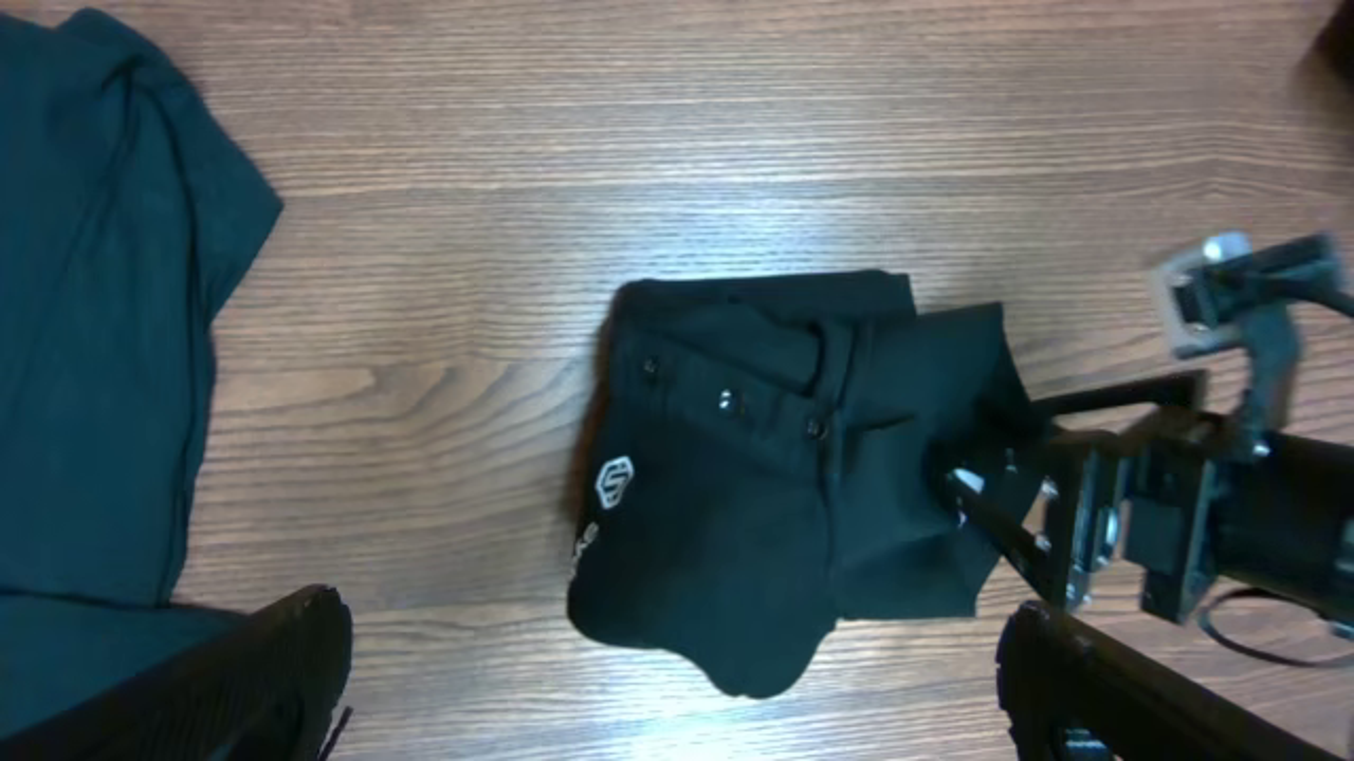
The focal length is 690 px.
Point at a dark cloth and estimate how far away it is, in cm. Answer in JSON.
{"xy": [792, 392], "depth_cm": 29.0}
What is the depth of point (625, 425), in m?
0.316
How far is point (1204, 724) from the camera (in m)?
0.062
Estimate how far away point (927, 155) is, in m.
0.384
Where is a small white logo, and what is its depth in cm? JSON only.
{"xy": [618, 472], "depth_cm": 31.0}
